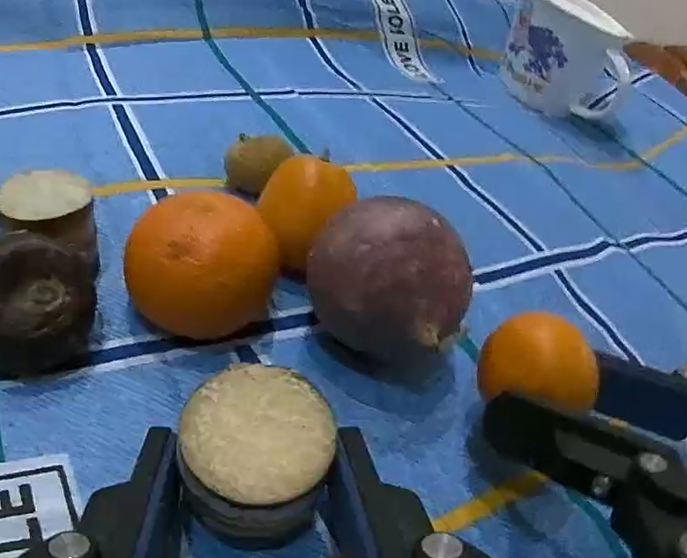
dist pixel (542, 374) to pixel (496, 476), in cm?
3.8
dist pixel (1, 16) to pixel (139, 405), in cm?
28.3
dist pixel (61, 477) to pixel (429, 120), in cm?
28.4
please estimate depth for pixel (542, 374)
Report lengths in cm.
13.6
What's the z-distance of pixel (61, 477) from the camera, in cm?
11.3
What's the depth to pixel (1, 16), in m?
0.261
